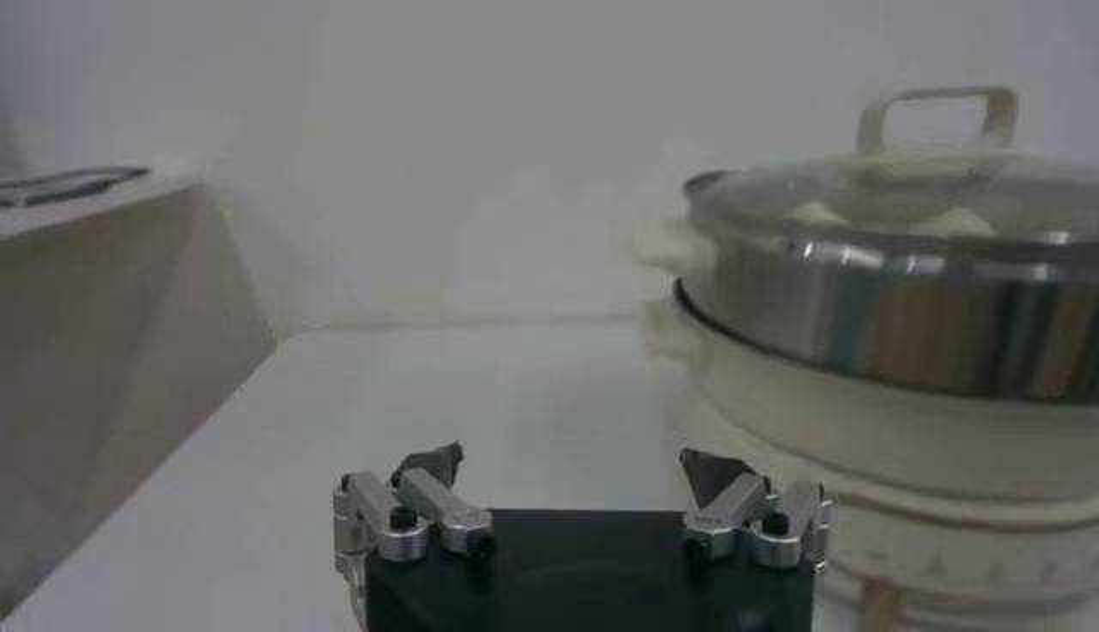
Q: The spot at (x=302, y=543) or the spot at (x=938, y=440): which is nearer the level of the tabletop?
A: The spot at (x=302, y=543)
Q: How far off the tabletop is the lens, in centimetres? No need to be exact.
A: ~30 cm
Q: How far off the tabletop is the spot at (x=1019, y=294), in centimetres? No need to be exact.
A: ~21 cm
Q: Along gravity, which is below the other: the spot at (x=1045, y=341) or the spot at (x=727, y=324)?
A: The spot at (x=727, y=324)
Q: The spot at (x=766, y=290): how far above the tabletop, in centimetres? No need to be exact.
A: ~19 cm
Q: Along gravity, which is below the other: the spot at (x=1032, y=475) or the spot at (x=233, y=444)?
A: The spot at (x=233, y=444)
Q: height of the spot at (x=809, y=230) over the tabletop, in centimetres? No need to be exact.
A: ~22 cm
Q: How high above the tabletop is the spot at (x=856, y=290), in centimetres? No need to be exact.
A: ~20 cm
